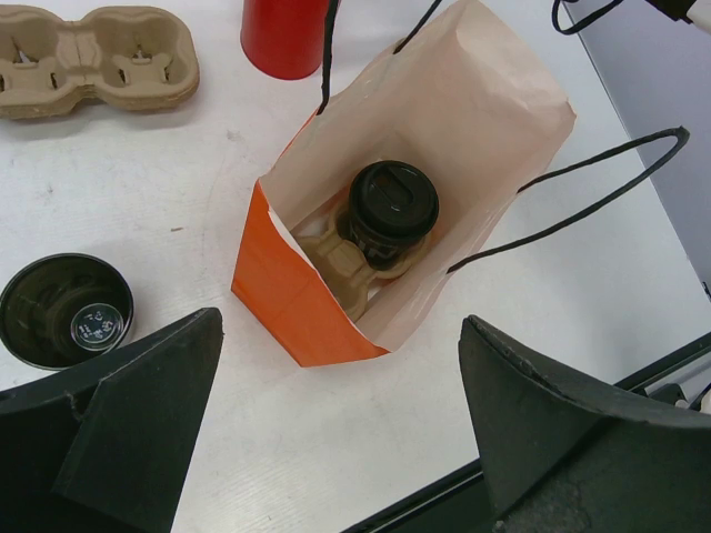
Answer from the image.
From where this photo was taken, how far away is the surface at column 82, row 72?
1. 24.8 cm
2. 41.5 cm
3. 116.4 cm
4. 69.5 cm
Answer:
2. 41.5 cm
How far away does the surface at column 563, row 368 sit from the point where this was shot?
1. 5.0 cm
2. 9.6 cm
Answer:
2. 9.6 cm
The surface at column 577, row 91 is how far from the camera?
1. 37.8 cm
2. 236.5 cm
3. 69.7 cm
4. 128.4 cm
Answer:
3. 69.7 cm
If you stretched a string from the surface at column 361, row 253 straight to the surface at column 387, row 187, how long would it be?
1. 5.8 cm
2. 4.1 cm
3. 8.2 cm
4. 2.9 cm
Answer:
3. 8.2 cm
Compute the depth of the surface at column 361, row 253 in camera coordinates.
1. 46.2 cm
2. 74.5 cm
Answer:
1. 46.2 cm
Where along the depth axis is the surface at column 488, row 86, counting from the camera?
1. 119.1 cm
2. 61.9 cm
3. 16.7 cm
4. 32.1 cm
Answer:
4. 32.1 cm
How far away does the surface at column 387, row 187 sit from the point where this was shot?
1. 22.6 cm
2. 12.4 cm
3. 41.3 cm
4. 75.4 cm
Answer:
3. 41.3 cm
